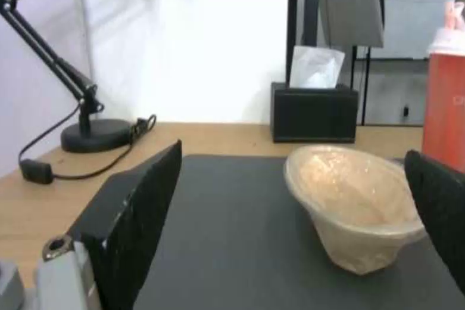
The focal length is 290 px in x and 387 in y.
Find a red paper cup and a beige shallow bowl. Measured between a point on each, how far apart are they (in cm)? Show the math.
Red paper cup: at (459, 100), depth ≈ 37.7 cm
Beige shallow bowl: at (357, 207), depth ≈ 37.9 cm
Offset across the image ≈ 17.1 cm
Depth offset = 37.9 − 37.7 = 0.2 cm
Total distance = √(offset across the image² + depth offset²) = √(17.1² + 0.2²) = 17.1 cm
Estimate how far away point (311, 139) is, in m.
0.67
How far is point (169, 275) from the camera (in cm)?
30.5
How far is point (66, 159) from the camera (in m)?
0.56
